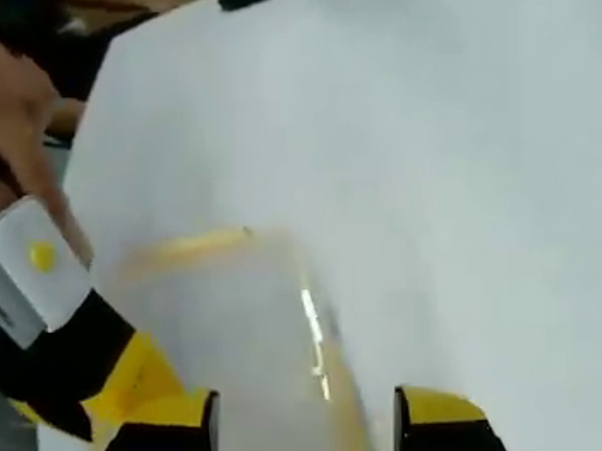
(1) What's the z-distance of pixel [316, 23] from the camera, in inches? Return JSON.
Solution: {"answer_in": 14.0}
(2) What depth does the camera see pixel [587, 318] at, in inches? Return JSON.
Solution: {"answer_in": 6.5}
(3) how far is pixel [114, 91] from pixel [506, 177] in real life
Measure in inches. Return JSON.
Solution: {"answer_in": 16.8}
(4) What is the distance between the camera and pixel [489, 194], in inches? Return JSON.
Solution: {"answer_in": 8.6}
